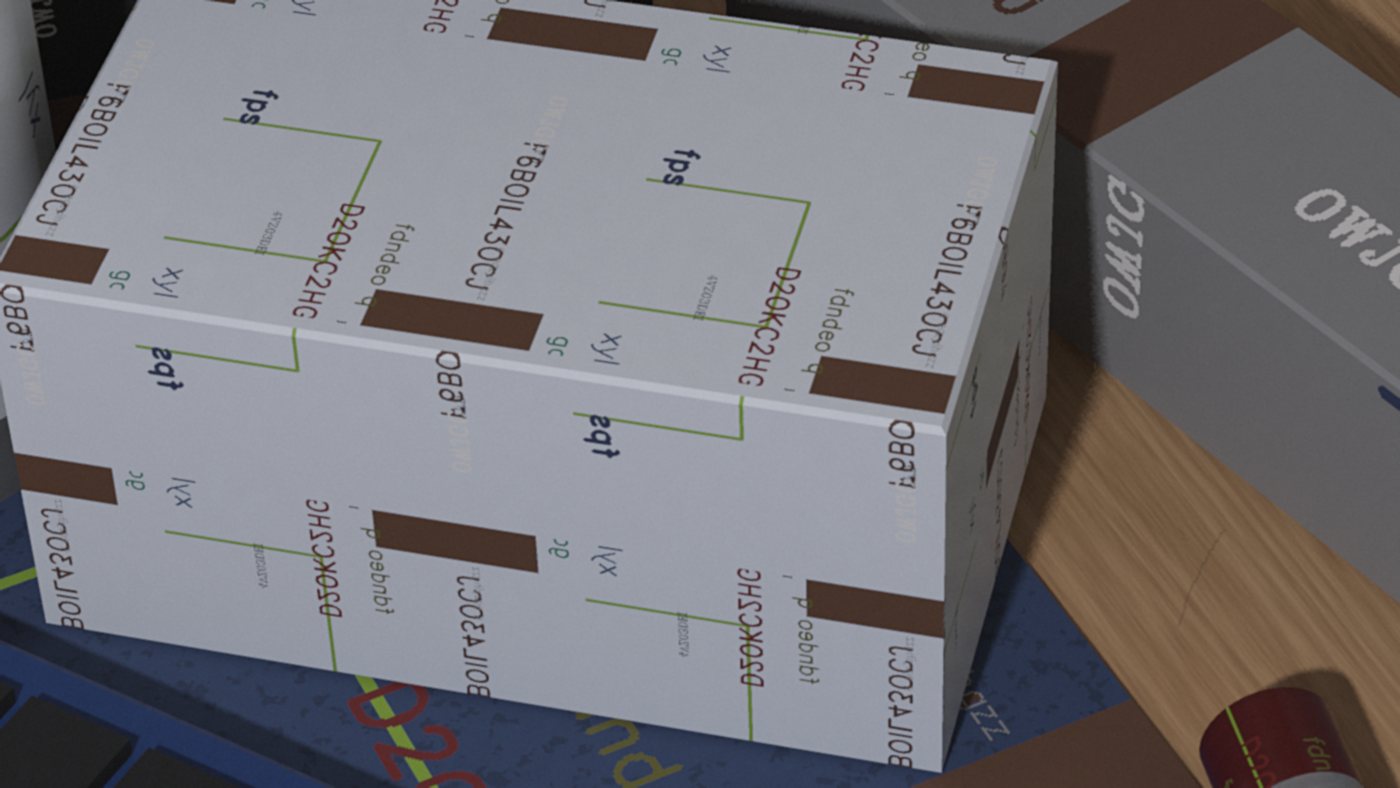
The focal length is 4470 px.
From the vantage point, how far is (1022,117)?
59.7 cm

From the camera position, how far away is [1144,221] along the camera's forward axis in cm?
62.9

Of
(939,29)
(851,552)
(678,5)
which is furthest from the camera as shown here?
(678,5)

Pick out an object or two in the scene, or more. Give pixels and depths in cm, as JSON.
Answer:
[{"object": "box", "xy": [542, 355], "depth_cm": 56.6}]

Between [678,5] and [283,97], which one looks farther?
[678,5]

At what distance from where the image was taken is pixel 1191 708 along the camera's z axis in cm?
60.9

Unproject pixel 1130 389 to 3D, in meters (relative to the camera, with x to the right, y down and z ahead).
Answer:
(0.063, -0.001, 0.653)

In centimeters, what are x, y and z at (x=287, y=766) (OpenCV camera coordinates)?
(-5.4, 4.9, 58.8)

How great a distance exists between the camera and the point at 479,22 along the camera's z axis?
0.615m

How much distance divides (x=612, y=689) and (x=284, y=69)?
0.313 feet

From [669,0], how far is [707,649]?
0.532 ft

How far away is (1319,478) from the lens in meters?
0.623

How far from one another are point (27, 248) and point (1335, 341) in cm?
17.5

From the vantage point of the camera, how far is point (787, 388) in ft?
1.840

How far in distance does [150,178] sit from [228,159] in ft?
0.035

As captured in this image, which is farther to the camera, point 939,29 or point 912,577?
point 939,29

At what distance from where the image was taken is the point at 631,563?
58.5cm

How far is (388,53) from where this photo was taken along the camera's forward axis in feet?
2.004
